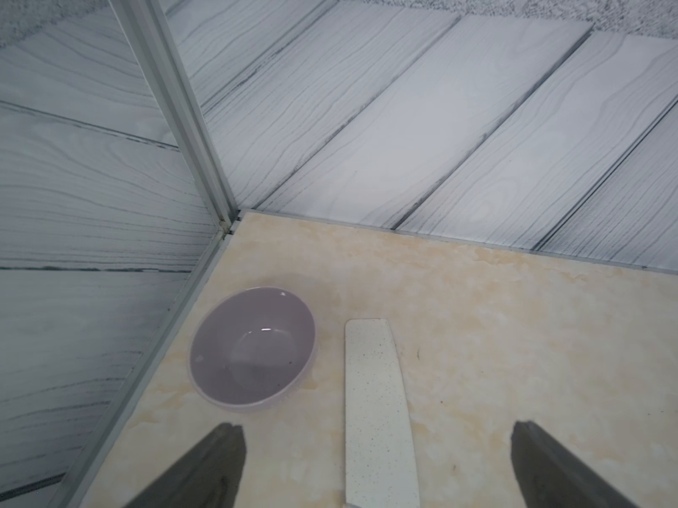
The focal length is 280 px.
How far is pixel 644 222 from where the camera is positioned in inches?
15.03

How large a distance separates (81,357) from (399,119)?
43.4 cm

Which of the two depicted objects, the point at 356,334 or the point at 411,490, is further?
the point at 356,334

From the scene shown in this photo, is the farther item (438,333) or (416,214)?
(416,214)

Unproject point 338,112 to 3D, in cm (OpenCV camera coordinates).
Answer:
(0.2, -16.9, 36.8)

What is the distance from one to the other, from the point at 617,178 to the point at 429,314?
0.307 meters

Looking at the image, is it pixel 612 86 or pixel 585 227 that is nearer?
pixel 612 86

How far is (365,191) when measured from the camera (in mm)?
431

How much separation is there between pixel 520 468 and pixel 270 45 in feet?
1.331

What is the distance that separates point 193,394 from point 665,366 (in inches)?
21.23

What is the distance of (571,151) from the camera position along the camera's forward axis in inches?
13.53

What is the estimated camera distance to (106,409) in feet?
1.119

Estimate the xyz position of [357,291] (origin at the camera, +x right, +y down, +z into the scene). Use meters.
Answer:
(0.027, 0.047, 0.373)

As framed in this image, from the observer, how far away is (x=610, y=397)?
0.287 metres

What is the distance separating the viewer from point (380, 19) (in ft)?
0.997

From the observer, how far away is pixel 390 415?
0.279 m

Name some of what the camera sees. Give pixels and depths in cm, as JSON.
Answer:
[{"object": "lavender bowl", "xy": [254, 347], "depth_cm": 31.8}, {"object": "knife", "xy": [373, 396], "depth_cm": 29.1}]

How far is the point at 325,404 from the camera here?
28.9cm
